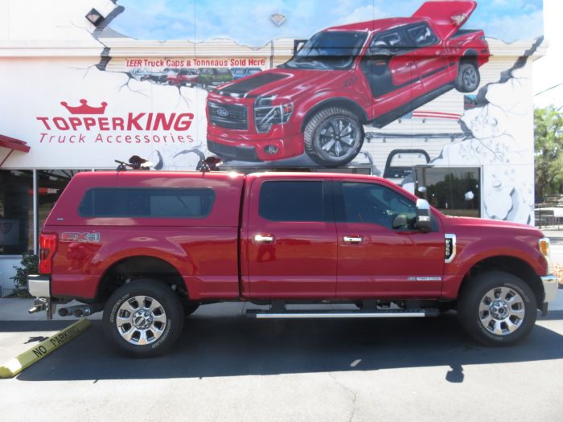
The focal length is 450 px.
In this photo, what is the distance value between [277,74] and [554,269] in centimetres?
793

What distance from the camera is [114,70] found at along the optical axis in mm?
9828

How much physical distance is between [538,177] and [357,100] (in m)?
25.9

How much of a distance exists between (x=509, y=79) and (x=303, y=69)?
15.1ft

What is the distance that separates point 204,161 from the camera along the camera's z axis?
5.77 metres

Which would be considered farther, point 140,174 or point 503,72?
point 503,72

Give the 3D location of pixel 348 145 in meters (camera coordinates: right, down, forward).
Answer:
(1.48, -1.45, 9.91)

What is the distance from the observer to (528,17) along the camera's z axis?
9984mm

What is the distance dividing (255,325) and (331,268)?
1930mm

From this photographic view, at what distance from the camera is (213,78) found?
32.5 feet

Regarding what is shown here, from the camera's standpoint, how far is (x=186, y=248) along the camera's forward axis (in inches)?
202

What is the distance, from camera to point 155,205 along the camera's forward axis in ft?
17.4

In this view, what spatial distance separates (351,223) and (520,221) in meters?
6.45

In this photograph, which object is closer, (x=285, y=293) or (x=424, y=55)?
(x=285, y=293)

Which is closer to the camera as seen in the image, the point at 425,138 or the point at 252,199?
the point at 252,199

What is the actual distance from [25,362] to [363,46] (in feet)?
28.0

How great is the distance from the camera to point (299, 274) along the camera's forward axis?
5.20m

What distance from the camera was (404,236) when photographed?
17.2ft

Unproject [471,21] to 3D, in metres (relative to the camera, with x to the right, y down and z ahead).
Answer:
(4.21, -4.20, 9.96)

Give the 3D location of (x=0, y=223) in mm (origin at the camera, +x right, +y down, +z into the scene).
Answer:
(-6103, 279, 9766)

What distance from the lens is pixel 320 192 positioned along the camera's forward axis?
5438mm
